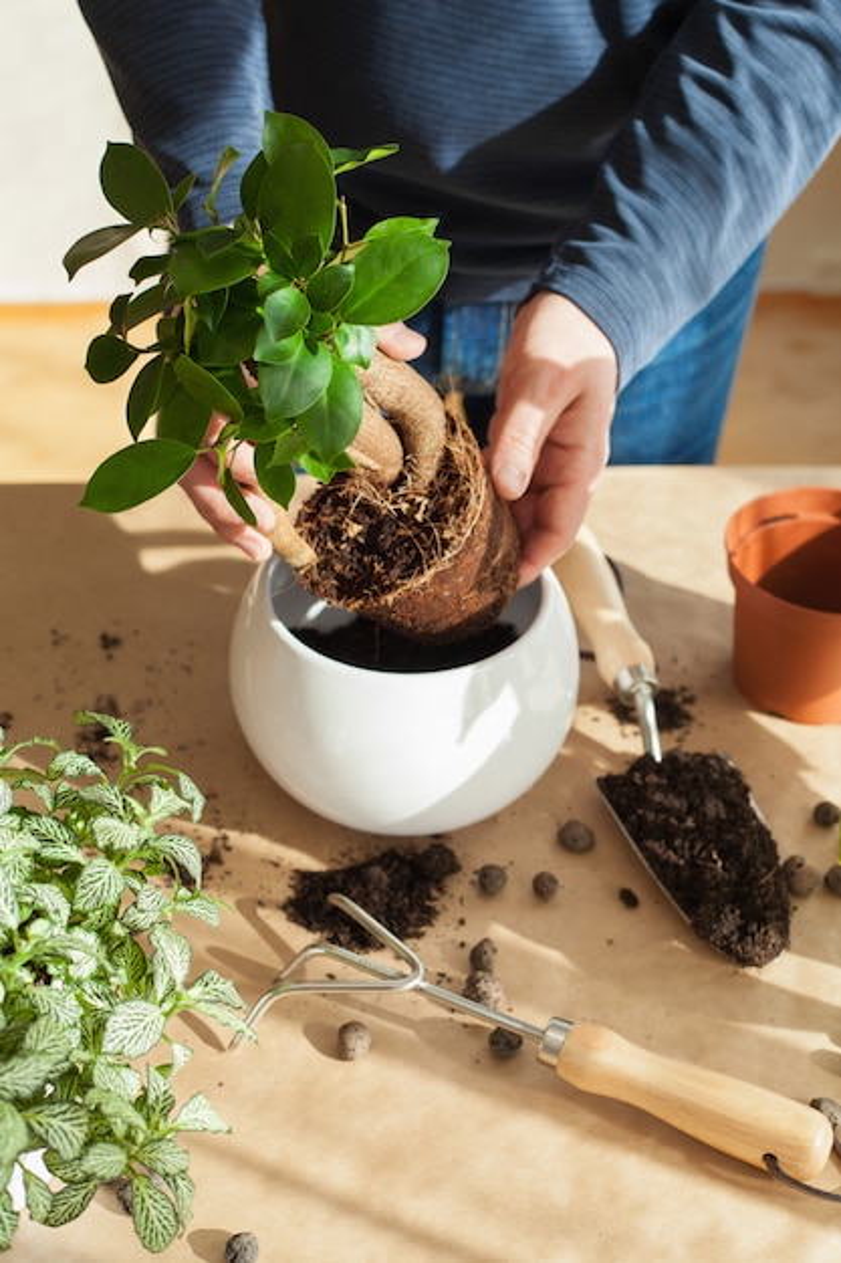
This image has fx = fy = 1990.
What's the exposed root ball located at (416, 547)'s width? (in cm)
11.3 centimetres
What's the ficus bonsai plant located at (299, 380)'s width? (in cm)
18.6 centimetres
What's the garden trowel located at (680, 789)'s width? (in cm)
7.3 centimetres
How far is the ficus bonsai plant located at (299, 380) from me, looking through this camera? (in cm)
85.3 centimetres
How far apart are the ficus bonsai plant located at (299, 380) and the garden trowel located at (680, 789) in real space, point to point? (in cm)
39.1 centimetres
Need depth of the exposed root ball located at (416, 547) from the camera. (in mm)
1049 millimetres
